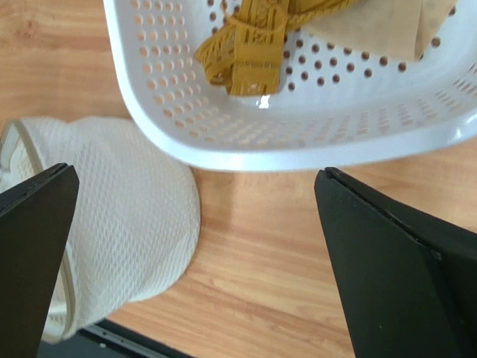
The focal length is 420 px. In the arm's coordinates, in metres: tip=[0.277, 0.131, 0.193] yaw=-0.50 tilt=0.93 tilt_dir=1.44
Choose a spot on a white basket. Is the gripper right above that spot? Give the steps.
White basket: pixel (470, 90)
Spot straight below the gripper: (272, 147)
Gap right in the picture ≈ 0.097 m
Gap up in the picture ≈ 0.030 m
Picture right, in the arm's axes = (cos(yaw), sin(yaw)) = (cos(-0.50), sin(-0.50)) = (0.878, -0.479)
Picture up, in the arm's axes = (-sin(yaw), cos(yaw)) = (0.479, 0.878)
Move = gap right × picture right + gap up × picture up = 0.097 × (0.878, -0.479) + 0.030 × (0.479, 0.878) = (0.100, -0.020) m
Target = tip + move = (0.277, 0.131) + (0.100, -0.020) = (0.377, 0.111) m
Distance to move = √(0.100² + (-0.020)²) = 0.102 m
Lined up (within 0.02 m)? 0.102 ≥ 0.02, so no
